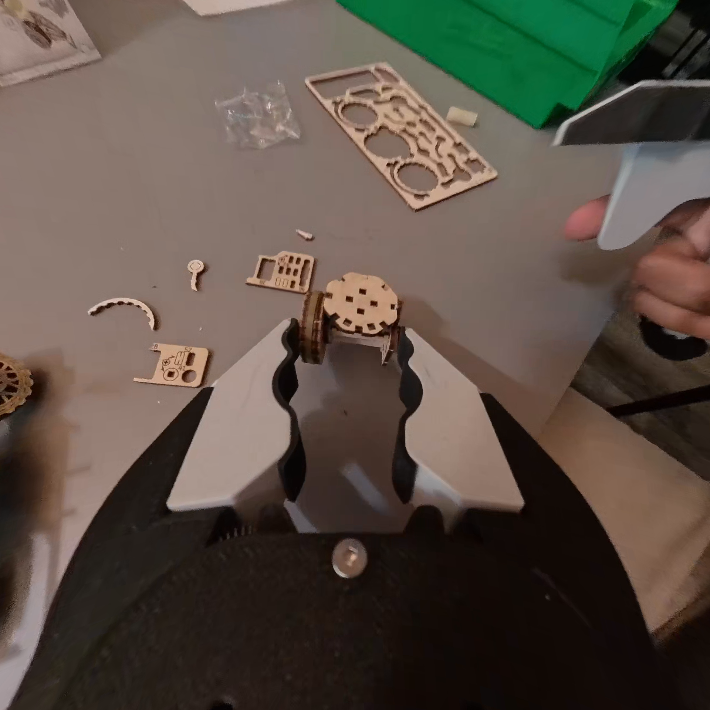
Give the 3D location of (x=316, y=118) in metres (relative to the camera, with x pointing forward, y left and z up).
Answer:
(0.248, 0.032, 0.197)

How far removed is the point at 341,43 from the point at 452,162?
0.601ft

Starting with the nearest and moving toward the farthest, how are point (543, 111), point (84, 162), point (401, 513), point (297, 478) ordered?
point (297, 478)
point (401, 513)
point (84, 162)
point (543, 111)

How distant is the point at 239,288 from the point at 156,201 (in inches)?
3.45

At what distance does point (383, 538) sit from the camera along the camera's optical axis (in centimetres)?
5.3

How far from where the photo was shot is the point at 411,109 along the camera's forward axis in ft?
0.873

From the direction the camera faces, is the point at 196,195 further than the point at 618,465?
Yes

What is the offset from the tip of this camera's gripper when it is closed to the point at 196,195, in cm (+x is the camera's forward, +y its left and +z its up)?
(5.1, 10.8, 9.5)

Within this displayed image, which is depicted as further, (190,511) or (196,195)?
(196,195)

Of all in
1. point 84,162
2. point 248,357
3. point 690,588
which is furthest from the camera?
point 84,162

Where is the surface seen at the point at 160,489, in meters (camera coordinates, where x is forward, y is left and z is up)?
(0.064, 0.042, -0.029)

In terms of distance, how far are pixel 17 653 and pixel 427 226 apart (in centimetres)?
29.6

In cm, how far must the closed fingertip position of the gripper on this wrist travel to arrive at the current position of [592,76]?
28.8

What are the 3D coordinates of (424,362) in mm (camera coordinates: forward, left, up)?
(106, -25, -3)

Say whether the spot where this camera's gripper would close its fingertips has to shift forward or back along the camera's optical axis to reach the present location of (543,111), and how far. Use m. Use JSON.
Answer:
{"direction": "forward", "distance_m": 0.117}

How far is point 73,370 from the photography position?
0.152 metres

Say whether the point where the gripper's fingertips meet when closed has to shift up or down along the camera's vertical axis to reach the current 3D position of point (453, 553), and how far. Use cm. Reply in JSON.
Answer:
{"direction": "down", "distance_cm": 4.8}

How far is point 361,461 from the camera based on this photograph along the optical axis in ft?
0.504

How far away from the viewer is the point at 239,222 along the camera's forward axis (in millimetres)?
199

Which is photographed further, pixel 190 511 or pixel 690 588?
pixel 690 588

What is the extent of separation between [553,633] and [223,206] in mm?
244

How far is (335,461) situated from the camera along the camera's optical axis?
152 mm

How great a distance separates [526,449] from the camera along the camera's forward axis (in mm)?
74

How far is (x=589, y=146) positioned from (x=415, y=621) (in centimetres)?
40.1

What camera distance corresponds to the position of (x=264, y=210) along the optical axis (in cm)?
20.6

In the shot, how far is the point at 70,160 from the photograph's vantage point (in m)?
0.200

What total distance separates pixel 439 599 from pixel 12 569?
6.96 inches
